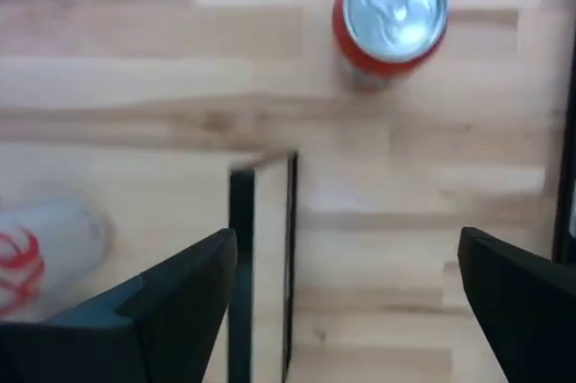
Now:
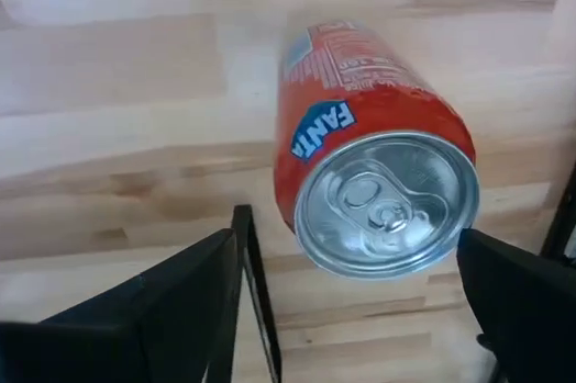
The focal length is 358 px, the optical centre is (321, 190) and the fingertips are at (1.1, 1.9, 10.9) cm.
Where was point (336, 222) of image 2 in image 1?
[367, 16]
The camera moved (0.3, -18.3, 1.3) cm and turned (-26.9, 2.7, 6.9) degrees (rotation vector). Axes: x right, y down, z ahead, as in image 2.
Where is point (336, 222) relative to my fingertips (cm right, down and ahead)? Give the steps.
Match in image 1: (367, 16)
Lens distortion: small
Corrected for the turn = (367, 16) rotated by (26.9, -2.7, -6.9) degrees = (323, -286)
Parallax in y = -286 - 222 = -508 px
Pixels from centre = -286 - 190 = -476 px
Depth = (focal length * move down - pixels from centre * move ahead) / parallax = (358 * (-18.3) - (-476) * 1.3) / (-508) = (-6551.4 - (-618.8)) / (-508) = -5932.6 / (-508) = 11.7 cm
Right of the camera = (x - centre x) * depth / focal length = (336 - 321) * 11.7 / 358 = 0.5 cm
Down from the camera = (y - centre y) * depth / focal length = (222 - 190) * 11.7 / 358 = 1.0 cm
Offset = (right, down, depth) - fingertips = (0.5, 1.0, 11.7) - (1.1, 1.9, 10.9) = (-0.6, -0.9, 0.8) cm
Would the fingertips close on that exact spot? maybe
